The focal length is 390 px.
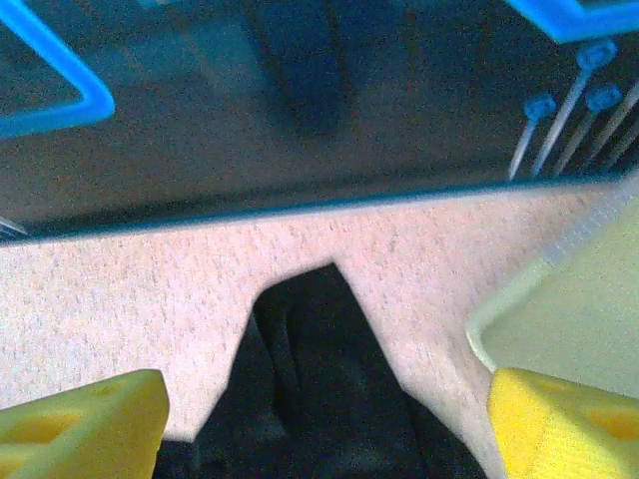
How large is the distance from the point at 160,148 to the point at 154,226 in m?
0.124

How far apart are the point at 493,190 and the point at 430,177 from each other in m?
0.053

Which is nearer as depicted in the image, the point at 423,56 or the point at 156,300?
the point at 423,56

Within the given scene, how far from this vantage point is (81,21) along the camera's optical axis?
0.622ft

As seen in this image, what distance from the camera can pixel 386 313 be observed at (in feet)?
1.022

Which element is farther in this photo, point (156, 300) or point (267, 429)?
point (156, 300)

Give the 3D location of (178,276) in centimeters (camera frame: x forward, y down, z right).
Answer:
(36.6, 3.1, -13.4)

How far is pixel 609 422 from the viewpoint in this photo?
0.070m

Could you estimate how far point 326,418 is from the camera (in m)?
0.292

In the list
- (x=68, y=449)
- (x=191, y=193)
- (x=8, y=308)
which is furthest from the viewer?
(x=8, y=308)

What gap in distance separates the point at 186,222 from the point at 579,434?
1.214ft

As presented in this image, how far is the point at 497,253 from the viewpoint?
12.10 inches

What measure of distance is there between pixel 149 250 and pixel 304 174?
0.578 feet

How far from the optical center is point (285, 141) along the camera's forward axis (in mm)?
284

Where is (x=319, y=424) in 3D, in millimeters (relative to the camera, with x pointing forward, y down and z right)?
(292, 136, -1)

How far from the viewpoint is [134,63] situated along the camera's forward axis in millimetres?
214

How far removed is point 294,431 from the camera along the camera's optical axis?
0.294 meters

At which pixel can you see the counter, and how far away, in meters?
(120, 289), 0.375 meters
